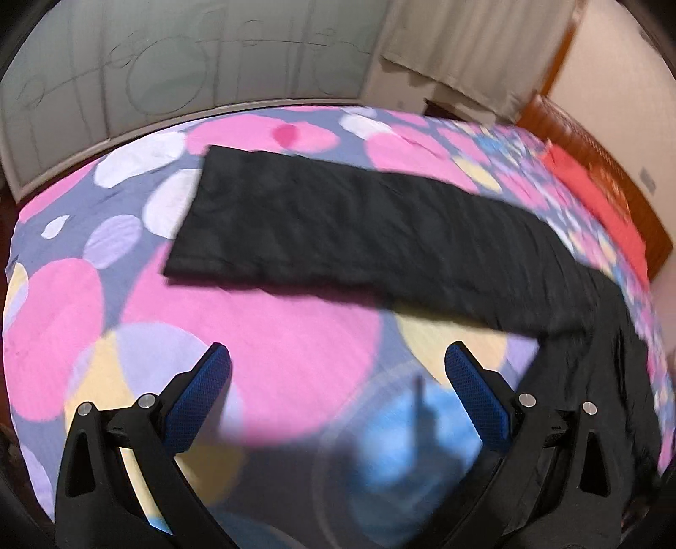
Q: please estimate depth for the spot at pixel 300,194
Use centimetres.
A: About 17.0 centimetres
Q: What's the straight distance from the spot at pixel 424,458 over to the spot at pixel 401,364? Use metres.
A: About 0.057 metres
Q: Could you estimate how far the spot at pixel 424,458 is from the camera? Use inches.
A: About 4.2 inches
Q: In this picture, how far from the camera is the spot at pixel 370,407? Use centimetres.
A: About 11.9 centimetres
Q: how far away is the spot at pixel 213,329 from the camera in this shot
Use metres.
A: About 0.121 metres
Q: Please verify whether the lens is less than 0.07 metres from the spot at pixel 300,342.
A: No
